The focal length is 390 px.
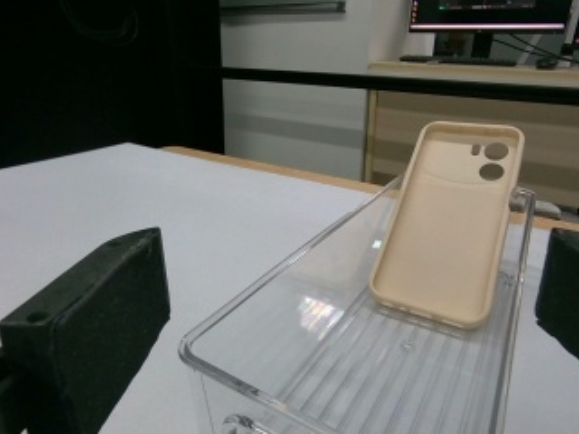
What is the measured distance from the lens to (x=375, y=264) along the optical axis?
0.278 metres

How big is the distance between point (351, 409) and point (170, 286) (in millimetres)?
165

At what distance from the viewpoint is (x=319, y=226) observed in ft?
1.306

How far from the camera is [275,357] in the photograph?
20.0cm

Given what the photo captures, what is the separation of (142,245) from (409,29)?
1913 millimetres

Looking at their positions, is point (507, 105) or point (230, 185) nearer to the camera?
point (230, 185)

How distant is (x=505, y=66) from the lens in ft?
4.588

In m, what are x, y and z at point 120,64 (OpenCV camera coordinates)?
(-0.628, -0.572, 1.503)

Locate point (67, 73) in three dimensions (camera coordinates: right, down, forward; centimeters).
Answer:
(-75.9, -49.5, 139.3)

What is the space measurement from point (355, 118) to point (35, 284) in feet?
4.611

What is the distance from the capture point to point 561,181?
1237 mm

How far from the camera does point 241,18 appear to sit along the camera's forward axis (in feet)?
5.489

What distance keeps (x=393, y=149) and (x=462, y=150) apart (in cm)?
126.8

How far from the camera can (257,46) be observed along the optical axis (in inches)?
65.69

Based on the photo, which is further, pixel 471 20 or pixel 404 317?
pixel 471 20

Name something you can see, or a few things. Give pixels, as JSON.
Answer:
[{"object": "clear plastic ribbed tray", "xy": [438, 360]}]

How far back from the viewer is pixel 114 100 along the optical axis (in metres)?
1.519

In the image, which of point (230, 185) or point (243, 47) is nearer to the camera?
point (230, 185)
